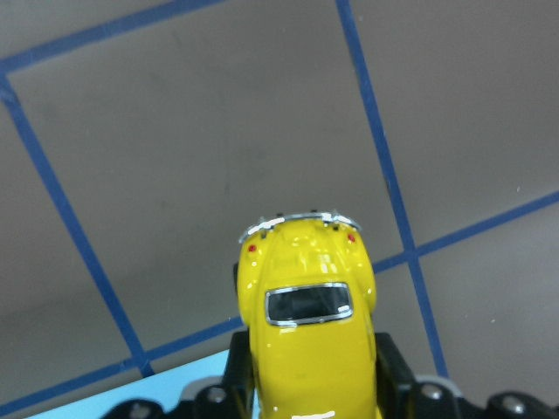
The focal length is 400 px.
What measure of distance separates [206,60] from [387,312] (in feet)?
0.818

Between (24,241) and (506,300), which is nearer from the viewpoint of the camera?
(24,241)

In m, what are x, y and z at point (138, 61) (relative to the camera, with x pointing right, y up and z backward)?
(-0.100, 0.099, -0.275)

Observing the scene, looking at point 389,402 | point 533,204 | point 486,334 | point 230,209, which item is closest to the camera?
point 389,402

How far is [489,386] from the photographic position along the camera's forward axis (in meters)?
0.381

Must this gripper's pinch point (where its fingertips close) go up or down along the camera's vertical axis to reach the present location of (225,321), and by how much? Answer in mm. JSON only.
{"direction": "down", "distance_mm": 33}

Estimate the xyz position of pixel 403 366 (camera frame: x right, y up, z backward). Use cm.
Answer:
(3.6, -4.8, -12.1)

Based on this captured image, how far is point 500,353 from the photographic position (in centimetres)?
37.4

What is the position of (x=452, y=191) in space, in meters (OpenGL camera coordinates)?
(0.138, 0.012, -0.331)

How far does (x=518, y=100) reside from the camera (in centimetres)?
32.2

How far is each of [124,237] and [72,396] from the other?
142 mm

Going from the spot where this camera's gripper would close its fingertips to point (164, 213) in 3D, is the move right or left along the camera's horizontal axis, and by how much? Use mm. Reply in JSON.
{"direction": "left", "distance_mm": 100}

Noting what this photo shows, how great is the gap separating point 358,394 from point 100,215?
23.7 centimetres

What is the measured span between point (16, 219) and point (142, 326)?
0.121 metres

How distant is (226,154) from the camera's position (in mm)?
298

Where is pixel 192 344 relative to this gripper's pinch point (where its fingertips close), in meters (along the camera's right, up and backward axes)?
(-0.086, -0.052, -0.169)

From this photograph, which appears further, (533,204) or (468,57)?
(533,204)

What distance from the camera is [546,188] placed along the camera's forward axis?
0.343m

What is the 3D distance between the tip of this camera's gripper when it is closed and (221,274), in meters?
0.170

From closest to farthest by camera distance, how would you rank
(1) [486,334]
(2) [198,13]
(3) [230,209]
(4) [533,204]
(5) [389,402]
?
(5) [389,402], (2) [198,13], (3) [230,209], (4) [533,204], (1) [486,334]

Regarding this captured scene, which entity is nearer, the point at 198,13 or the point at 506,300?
the point at 198,13

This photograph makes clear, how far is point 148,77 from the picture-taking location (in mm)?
279

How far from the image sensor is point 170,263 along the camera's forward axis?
0.310 m

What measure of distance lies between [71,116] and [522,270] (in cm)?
38.6

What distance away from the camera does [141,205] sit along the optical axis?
297 mm

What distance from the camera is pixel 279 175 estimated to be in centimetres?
30.7

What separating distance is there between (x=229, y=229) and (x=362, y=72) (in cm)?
15.4
